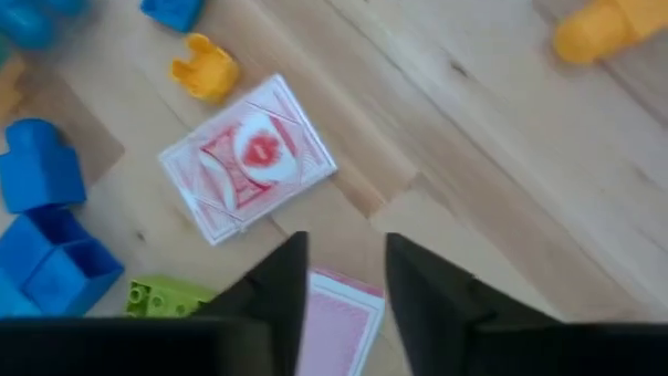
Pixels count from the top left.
L/R of the pink-white card at [251, 159] w.r.t. gripper:
left
fingertip distance (the blue block at [38, 167]):
21.6 centimeters
TCP to the pink-white card at [251, 159] along tool axis:
11.0 centimeters
